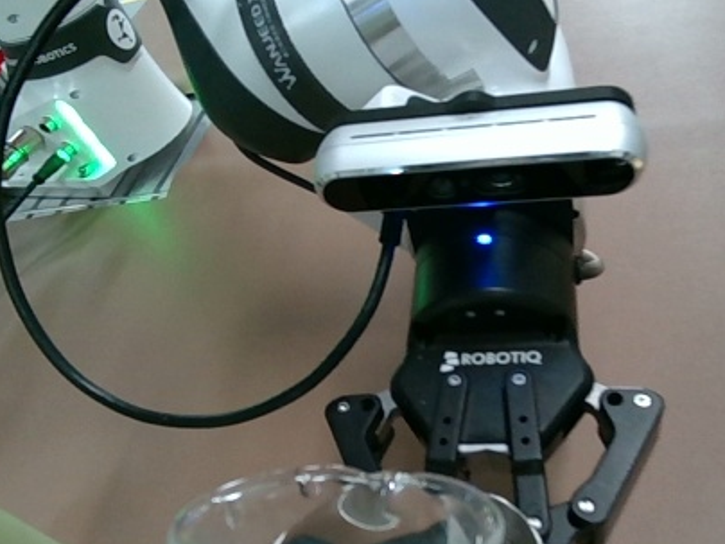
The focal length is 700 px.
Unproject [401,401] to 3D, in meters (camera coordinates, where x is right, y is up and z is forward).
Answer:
(0.015, -0.050, 0.265)

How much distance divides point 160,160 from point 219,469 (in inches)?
16.12

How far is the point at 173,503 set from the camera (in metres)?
0.440

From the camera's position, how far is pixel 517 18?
1.001 ft

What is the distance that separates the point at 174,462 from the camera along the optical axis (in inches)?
18.28

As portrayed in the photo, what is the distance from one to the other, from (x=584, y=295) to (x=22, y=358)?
0.454 meters

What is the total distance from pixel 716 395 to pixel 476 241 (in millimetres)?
210

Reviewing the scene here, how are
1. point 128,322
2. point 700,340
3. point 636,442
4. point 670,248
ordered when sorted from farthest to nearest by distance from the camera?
point 128,322 → point 670,248 → point 700,340 → point 636,442

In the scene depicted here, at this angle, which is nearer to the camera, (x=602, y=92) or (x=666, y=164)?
(x=602, y=92)

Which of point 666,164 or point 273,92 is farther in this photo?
point 666,164

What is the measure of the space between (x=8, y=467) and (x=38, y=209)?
34.0 centimetres

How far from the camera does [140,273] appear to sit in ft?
2.066

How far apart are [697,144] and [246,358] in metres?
0.380

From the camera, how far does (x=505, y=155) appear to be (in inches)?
8.91

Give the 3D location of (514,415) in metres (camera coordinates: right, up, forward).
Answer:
(0.053, -0.050, 0.237)

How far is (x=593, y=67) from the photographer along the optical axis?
64.2 centimetres

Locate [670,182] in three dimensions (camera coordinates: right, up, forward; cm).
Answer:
(22.9, 6.7, 50.8)

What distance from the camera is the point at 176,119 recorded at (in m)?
0.766

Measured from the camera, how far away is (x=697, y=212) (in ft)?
1.567

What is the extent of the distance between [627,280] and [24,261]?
1.850 ft

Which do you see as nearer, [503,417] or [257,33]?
[503,417]

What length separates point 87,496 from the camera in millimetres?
467

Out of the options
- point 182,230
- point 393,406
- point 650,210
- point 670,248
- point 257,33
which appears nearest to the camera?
point 393,406
